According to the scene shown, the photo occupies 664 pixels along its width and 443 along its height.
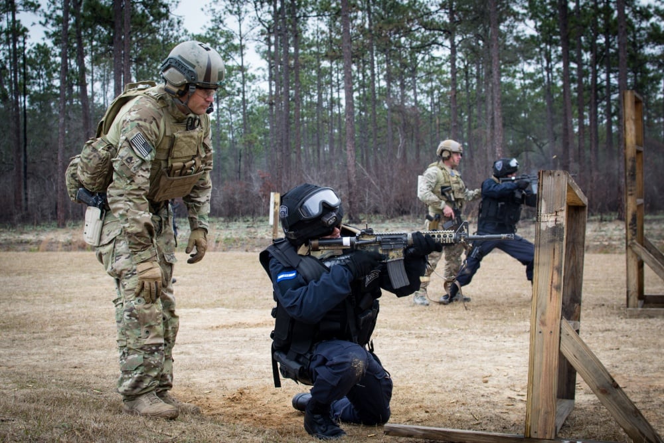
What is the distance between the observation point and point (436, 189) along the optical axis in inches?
381

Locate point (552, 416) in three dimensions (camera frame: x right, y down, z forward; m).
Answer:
(1.16, 1.03, 3.43)

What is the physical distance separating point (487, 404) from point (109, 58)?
114 ft

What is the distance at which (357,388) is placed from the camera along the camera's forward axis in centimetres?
418

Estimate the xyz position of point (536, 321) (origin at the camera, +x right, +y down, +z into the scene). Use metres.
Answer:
(1.09, 0.53, 3.46)

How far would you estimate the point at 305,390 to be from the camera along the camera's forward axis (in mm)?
5273

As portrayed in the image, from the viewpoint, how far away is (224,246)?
2025cm

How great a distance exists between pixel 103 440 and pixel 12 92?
3689cm

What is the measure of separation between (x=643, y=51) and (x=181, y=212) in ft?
78.9

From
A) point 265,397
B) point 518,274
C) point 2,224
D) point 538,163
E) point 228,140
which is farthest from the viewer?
point 228,140

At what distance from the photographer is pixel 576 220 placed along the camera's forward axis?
451 centimetres

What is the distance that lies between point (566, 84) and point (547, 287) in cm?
2745

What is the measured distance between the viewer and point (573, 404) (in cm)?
451

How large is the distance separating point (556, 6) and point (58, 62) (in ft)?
86.3

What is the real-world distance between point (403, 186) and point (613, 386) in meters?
23.1

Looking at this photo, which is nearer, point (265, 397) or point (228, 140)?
point (265, 397)

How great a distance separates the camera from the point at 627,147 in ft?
27.1

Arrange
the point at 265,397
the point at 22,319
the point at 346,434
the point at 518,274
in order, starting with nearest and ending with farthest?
1. the point at 346,434
2. the point at 265,397
3. the point at 22,319
4. the point at 518,274

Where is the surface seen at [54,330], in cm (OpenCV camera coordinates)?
(-325, 128, 761)

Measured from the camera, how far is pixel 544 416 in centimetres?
343

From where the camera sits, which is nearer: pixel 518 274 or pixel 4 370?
pixel 4 370

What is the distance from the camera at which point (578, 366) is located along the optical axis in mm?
3420
